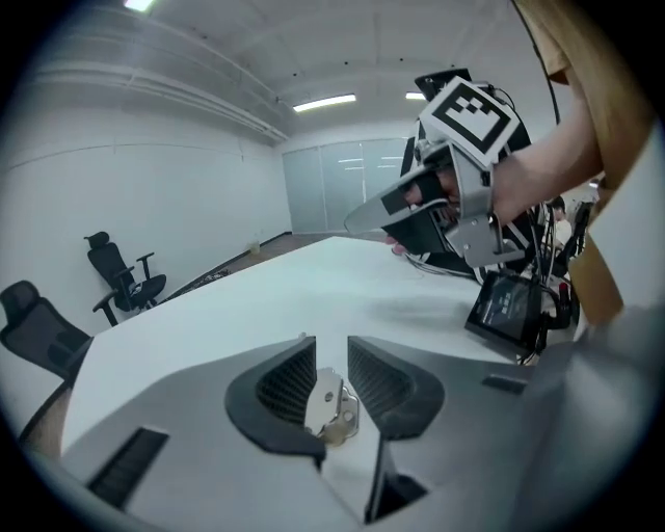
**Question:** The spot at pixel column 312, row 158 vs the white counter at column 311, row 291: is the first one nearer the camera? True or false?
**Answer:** False.

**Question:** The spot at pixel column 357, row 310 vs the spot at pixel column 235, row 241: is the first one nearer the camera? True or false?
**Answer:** True.

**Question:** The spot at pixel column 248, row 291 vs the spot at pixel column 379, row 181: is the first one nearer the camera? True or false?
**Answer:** True.

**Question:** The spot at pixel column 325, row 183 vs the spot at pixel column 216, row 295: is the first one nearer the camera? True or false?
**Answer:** False.

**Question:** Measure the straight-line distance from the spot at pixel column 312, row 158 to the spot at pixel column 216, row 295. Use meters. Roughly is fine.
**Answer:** 4.5

